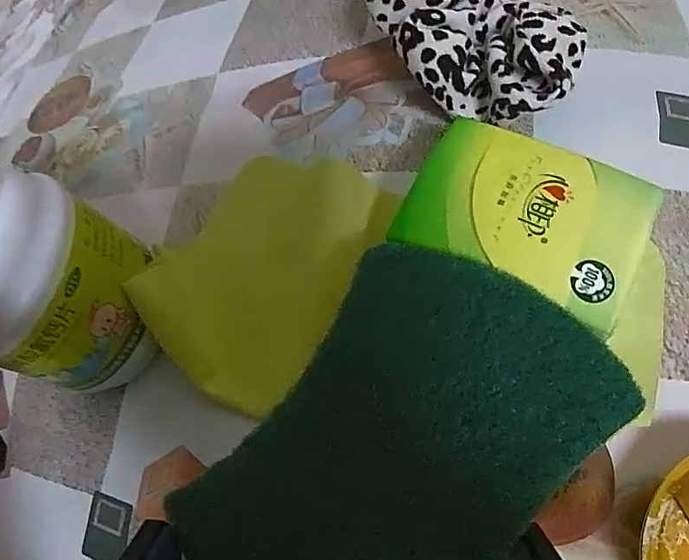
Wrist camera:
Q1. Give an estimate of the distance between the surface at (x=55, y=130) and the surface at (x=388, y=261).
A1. 23.5 cm

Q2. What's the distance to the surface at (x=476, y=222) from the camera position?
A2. 13.3 cm

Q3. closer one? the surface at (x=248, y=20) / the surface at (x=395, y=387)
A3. the surface at (x=395, y=387)

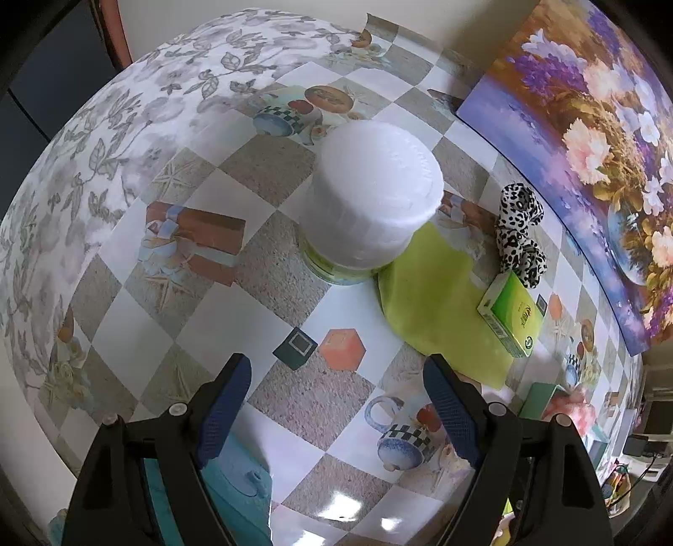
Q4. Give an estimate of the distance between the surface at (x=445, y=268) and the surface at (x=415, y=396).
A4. 10.3 cm

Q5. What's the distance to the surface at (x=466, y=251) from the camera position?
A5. 20.3 cm

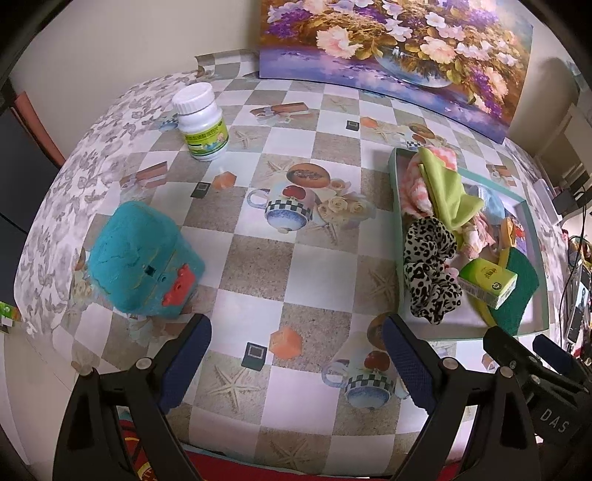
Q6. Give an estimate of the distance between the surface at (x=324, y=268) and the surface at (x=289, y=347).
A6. 8.4 cm

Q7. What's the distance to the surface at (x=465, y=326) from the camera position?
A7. 19.7 cm

